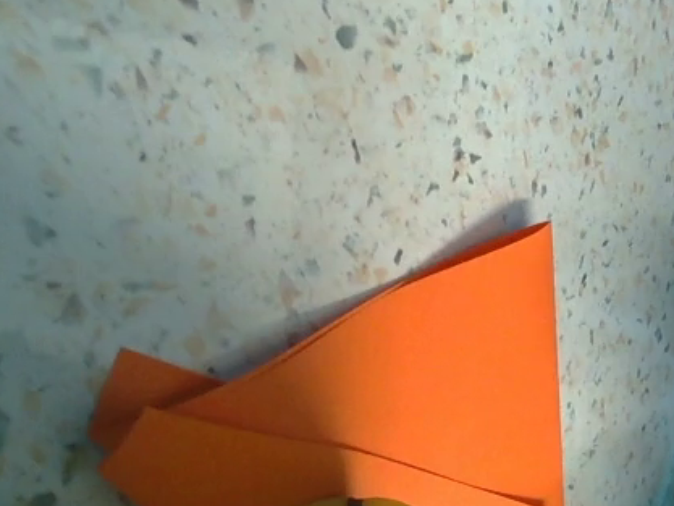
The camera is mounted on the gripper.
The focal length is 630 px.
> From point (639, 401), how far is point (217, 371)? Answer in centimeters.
approx. 12.5 centimeters
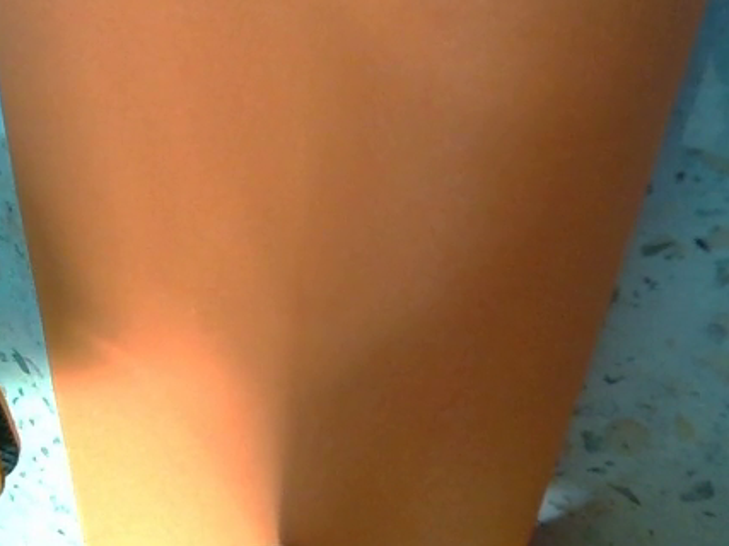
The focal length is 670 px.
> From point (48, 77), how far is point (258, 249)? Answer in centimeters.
approx. 3.7 centimeters
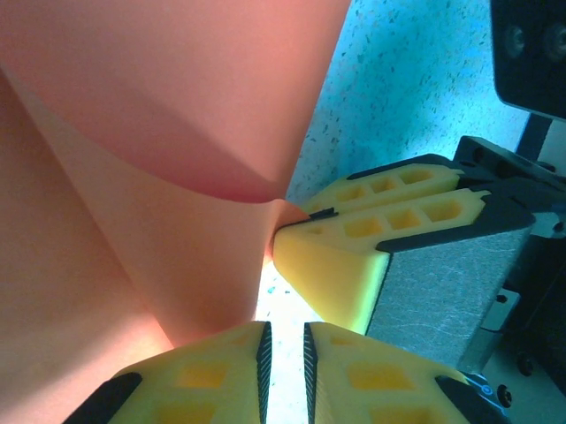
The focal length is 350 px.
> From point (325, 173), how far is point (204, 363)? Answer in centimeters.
approx. 8.8 centimeters
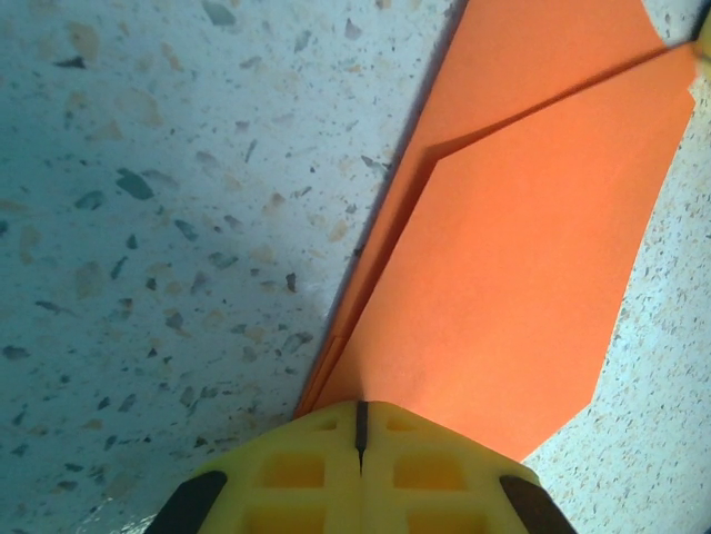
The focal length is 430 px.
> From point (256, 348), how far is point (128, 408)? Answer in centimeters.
approx. 2.2 centimeters
